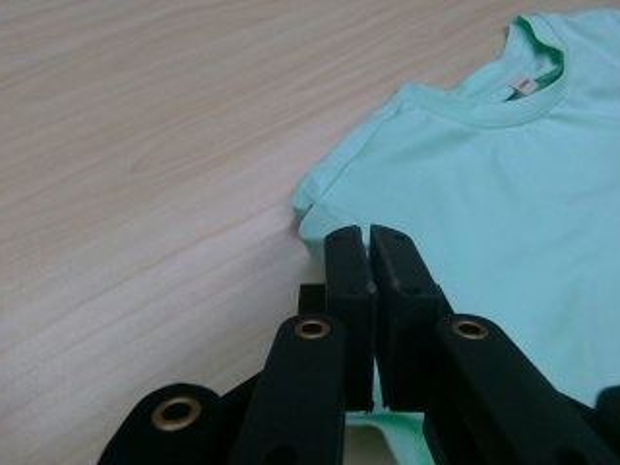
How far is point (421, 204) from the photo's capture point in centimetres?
20.7

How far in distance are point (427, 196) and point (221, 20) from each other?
0.17 m

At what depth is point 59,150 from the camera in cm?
20.5

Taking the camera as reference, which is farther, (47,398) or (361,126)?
(361,126)

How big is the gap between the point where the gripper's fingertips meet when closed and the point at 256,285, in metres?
0.08

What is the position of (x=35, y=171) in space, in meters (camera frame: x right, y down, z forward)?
(-0.126, -0.028, 0.198)

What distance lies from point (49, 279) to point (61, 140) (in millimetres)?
74

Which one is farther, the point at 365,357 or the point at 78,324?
the point at 78,324

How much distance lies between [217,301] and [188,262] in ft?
0.07

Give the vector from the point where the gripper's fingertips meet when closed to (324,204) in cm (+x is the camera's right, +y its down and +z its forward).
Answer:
(-0.2, -0.9, 9.3)

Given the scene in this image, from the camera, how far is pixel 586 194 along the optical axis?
0.720ft

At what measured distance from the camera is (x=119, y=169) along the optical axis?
203 mm

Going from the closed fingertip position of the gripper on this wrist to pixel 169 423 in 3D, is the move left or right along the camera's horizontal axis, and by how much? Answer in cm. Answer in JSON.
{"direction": "left", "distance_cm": 2.8}

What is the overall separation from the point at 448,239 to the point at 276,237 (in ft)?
0.27

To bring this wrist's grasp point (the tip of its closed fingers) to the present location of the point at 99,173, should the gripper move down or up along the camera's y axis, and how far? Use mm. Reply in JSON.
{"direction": "up", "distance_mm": 23}

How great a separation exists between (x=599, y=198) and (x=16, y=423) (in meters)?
0.28

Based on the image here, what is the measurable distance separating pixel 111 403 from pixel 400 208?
0.15m

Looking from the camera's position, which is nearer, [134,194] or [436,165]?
[134,194]

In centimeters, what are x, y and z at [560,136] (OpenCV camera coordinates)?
(14.7, -5.6, 23.9)

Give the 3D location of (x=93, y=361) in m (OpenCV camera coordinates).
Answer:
(-0.081, 0.049, 0.161)

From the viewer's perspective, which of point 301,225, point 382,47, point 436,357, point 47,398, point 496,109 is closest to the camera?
point 436,357

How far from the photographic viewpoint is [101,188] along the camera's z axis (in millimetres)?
197

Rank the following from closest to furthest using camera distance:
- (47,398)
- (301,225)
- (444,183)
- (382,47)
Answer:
(47,398) → (301,225) → (444,183) → (382,47)

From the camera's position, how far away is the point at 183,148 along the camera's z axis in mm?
212

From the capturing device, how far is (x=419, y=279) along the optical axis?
8.1 cm

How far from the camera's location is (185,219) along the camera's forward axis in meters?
0.19

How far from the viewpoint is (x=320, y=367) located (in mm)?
62
